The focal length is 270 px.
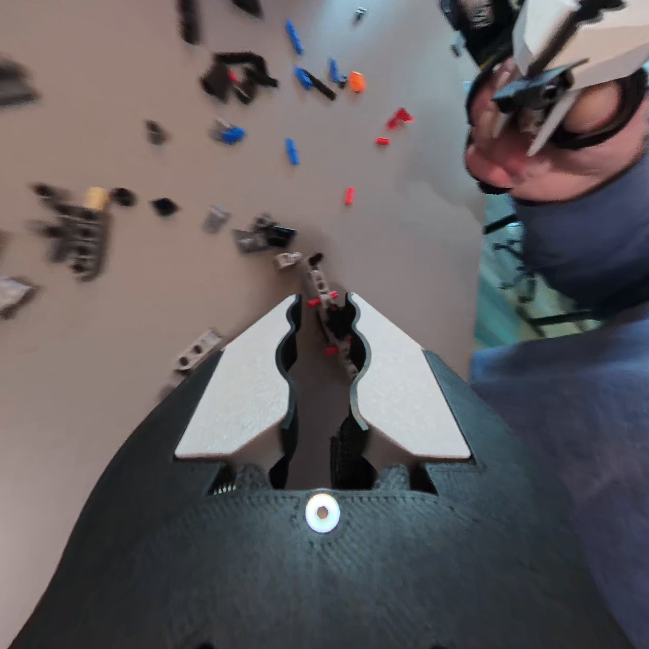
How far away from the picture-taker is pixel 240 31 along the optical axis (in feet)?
0.611

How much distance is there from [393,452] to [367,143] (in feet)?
0.858

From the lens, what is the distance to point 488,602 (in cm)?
4.0

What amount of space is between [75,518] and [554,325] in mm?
3848

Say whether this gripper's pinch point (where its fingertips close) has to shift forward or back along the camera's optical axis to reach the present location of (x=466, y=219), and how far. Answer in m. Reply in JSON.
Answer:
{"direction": "forward", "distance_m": 0.165}

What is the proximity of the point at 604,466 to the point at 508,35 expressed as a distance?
1.906 meters

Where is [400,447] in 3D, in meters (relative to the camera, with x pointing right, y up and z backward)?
(0.018, -0.029, -0.064)

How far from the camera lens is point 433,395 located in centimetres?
7.7

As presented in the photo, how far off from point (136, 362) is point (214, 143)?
5.21 inches

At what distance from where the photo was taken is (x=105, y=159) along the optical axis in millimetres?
130

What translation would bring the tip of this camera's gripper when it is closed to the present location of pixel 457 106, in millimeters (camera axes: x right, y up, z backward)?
(173, 269, -204)

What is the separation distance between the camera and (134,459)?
0.062 m

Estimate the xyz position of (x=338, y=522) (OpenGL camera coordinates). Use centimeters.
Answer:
(0.3, -3.5, -4.8)

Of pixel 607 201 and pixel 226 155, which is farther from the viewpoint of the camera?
pixel 607 201

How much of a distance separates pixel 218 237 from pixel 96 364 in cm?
8.5

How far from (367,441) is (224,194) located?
15.6 cm

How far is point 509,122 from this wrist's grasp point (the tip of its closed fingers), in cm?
17.8

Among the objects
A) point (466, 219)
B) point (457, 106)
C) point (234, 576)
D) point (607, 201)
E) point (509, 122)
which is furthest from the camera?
point (457, 106)

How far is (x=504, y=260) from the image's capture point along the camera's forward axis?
2754mm

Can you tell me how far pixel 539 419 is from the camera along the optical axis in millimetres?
222

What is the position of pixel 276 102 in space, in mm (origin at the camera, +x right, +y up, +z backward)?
(-34, 157, -193)

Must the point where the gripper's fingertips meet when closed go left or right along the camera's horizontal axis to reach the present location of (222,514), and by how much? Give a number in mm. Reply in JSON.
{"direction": "left", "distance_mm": 18}

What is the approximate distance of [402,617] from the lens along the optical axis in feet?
0.126

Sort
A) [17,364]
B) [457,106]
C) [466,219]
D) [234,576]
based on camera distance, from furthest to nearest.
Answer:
[457,106] > [466,219] > [17,364] > [234,576]

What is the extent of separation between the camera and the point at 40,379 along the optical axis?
0.347 ft

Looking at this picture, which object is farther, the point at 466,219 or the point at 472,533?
the point at 466,219

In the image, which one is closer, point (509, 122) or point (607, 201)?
point (509, 122)
